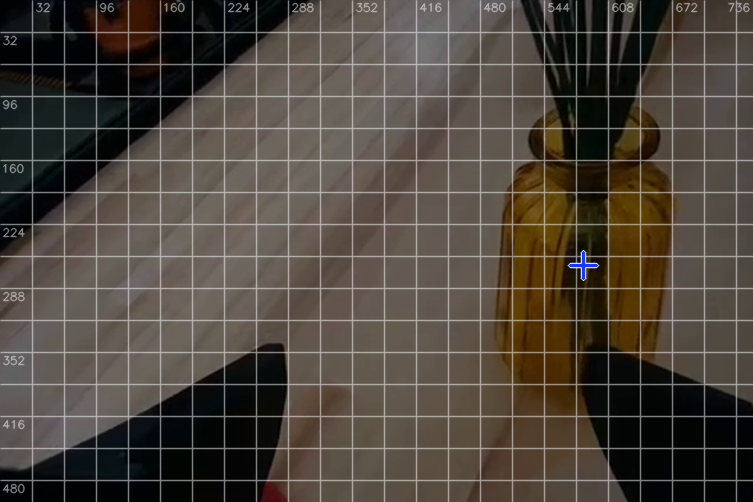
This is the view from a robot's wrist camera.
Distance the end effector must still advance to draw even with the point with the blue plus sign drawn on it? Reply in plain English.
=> To be level with the point with the blue plus sign drawn on it, the gripper must still advance 2.4 inches.
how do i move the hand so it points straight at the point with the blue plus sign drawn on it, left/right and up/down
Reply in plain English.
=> Pointing the fingers straight at the point with the blue plus sign drawn on it calls for a shift of 2.1 inches to the right and 0.2 inches up.
